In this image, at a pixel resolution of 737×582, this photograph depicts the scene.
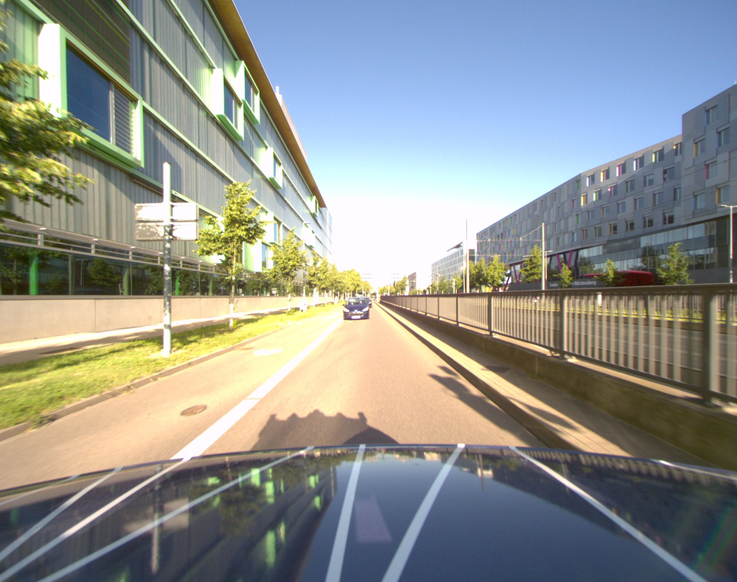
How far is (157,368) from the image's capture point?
6.81m

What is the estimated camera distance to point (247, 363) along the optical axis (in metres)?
7.59

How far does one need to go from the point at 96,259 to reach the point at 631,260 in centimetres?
7591

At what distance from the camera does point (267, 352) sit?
9.08m

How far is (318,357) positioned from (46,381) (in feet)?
18.5

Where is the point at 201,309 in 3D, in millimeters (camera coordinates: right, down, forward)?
(-11203, 1243, 19186)

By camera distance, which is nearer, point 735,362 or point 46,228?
point 735,362

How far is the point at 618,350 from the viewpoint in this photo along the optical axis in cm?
1240

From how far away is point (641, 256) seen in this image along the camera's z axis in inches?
2038

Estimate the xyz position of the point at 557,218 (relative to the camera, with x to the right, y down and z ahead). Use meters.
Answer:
(45.83, -17.52, 72.65)

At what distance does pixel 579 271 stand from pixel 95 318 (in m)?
81.3

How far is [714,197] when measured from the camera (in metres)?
40.4

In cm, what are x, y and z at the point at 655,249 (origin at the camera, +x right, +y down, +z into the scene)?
(4722, -683, 4942)

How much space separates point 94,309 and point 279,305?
2454 centimetres

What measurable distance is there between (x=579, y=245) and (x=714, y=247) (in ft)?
80.8

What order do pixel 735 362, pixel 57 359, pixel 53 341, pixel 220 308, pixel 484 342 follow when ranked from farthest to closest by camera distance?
pixel 220 308 > pixel 53 341 > pixel 735 362 > pixel 57 359 > pixel 484 342

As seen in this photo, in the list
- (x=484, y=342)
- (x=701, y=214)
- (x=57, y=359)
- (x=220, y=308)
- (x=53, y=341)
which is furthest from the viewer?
(x=701, y=214)

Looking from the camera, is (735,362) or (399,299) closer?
(735,362)

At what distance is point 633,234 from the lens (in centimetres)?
5571

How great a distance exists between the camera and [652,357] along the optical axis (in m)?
11.0

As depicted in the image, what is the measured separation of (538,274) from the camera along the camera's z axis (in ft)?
207

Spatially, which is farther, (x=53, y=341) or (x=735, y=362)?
(x=53, y=341)

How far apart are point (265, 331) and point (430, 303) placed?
25.0 feet
